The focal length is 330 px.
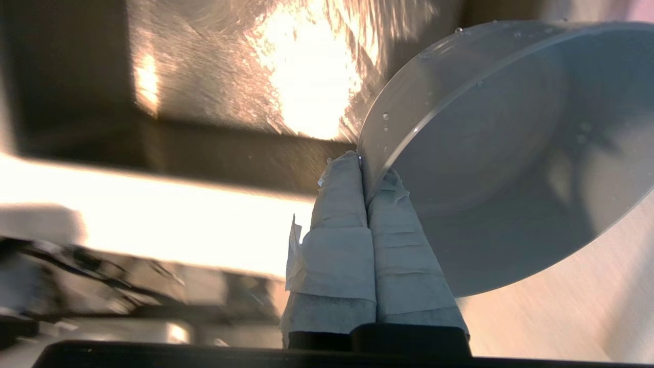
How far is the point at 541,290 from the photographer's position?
345 millimetres

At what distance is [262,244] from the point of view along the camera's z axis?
36.5cm

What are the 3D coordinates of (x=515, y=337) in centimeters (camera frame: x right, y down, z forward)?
(20.9, 16.9, 36.4)

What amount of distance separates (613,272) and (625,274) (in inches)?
0.53

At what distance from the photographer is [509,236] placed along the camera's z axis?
0.187 metres

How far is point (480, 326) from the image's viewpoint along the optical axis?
1.203 ft

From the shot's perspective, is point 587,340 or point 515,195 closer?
point 515,195

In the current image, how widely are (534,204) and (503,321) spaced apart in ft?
0.775

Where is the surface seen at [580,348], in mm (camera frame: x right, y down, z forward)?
(276, 178, 357)

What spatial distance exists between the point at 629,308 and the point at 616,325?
0.071ft

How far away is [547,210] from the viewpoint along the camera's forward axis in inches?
7.16

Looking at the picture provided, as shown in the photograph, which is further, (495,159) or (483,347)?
(483,347)

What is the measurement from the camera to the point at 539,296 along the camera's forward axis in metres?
0.347

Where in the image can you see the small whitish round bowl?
[490,153]

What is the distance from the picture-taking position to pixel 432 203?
0.199m

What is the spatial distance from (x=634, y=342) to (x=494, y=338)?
13.5cm

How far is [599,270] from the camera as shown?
0.332 meters
